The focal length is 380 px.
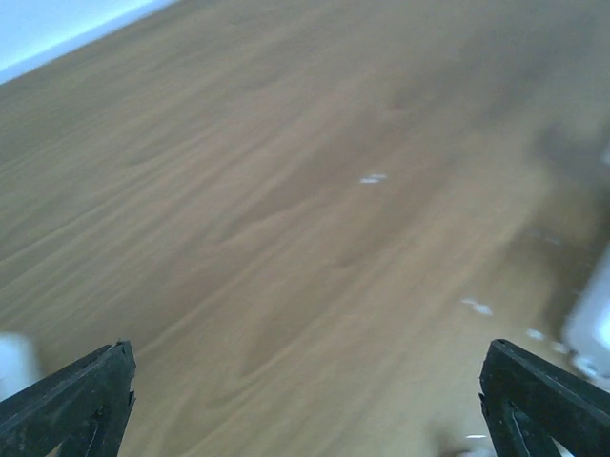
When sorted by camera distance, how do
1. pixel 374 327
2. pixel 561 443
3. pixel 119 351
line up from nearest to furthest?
pixel 561 443 → pixel 119 351 → pixel 374 327

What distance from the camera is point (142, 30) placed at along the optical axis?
0.34 m

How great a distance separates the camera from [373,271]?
261 mm

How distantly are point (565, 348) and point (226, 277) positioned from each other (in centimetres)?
23.6

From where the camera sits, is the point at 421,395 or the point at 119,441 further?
the point at 421,395

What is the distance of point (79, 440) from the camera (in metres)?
0.08

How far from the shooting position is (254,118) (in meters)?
0.31

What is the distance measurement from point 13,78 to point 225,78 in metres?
0.17

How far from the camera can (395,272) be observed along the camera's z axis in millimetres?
263

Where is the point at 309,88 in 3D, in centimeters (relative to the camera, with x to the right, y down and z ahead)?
(0.5, -12.8, 33.0)

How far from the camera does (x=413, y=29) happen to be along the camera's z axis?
1.263 ft

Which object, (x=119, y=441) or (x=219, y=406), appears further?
(x=219, y=406)

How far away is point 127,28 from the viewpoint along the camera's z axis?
13.18 inches

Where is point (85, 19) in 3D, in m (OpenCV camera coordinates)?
(-0.195, -0.190, 0.330)

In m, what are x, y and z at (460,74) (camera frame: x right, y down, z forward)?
(0.154, -0.155, 0.364)

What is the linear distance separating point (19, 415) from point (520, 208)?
33.3cm

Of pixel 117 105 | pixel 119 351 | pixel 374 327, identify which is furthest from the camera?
pixel 117 105

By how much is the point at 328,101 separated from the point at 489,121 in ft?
0.49

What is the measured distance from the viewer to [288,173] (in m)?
0.29

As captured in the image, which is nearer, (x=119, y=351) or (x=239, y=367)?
(x=119, y=351)

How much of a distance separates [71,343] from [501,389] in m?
0.23

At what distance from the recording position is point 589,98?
0.37m

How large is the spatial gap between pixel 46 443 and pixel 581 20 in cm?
59.1
